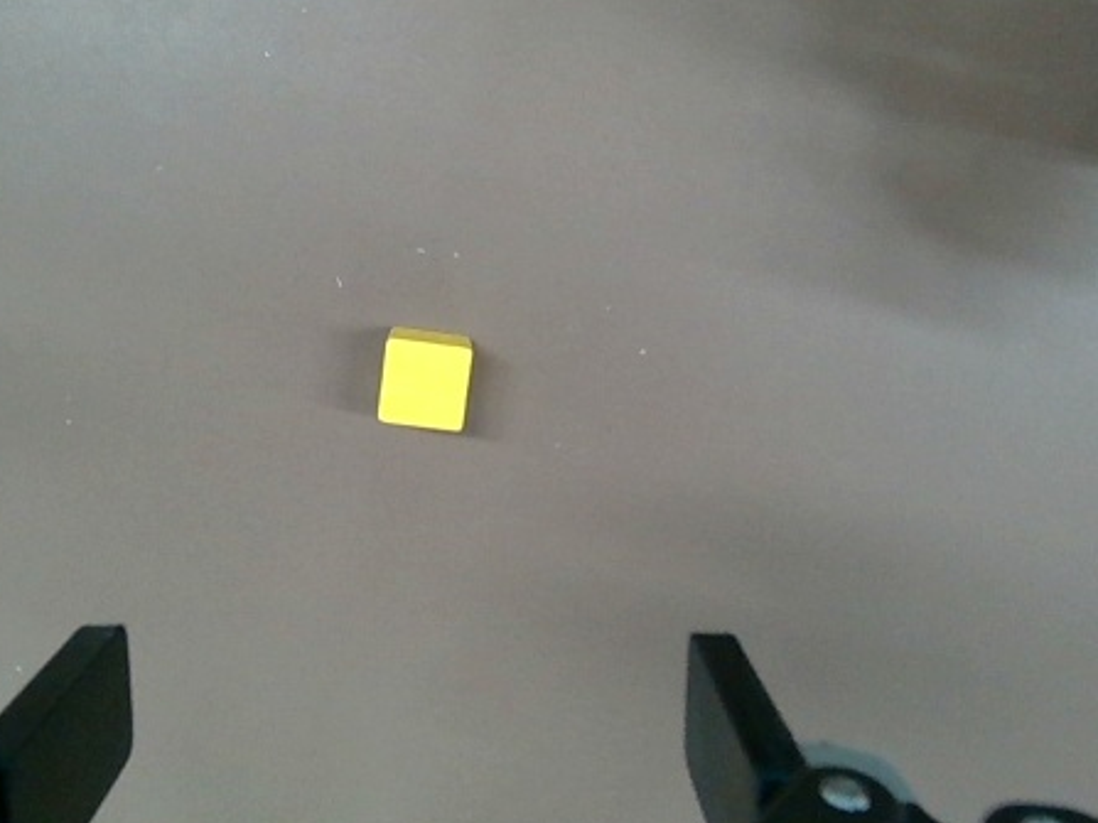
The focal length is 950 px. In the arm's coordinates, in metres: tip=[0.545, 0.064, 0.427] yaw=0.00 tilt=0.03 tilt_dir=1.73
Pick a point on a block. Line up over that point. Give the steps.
Block: pixel (428, 367)
Going straight down, the gripper lands at: (458, 354)
Offset right in the picture ≈ -0.017 m
Offset up in the picture ≈ -0.007 m
Picture right, in the arm's axes = (cos(yaw), sin(yaw)) = (cos(0.00), sin(0.00)) = (1.000, 0.000)
Picture up, in the arm's axes = (-sin(yaw), cos(yaw)) = (0.000, 1.000)
Move = offset right × picture right + offset up × picture up = -0.017 × (1.000, 0.000) + (-0.007) × (0.000, 1.000) = (-0.017, -0.007) m
New position = tip + move = (0.545, 0.064) + (-0.017, -0.007) = (0.528, 0.057) m
Length of the move = √((-0.017)² + (-0.007)²) = 0.018 m
Lined up before the move (within 0.02 m)? 0.018 < 0.02, so yes
